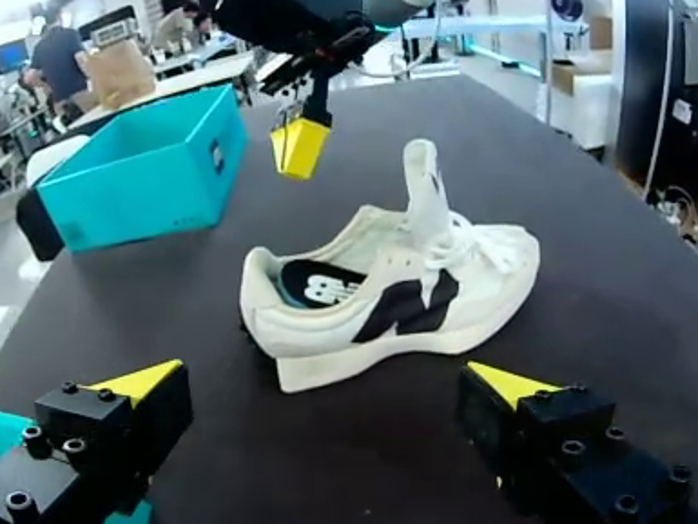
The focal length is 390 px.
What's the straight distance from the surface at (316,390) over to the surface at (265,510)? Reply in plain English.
Best guess: 11.7 centimeters.
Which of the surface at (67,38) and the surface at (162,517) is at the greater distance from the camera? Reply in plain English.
That's the surface at (67,38).
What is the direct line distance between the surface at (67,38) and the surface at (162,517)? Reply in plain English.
roughly 354.4 centimeters
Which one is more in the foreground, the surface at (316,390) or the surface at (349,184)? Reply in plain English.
The surface at (316,390), I think.
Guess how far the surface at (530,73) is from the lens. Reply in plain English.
The surface at (530,73) sits about 356.2 centimeters away.
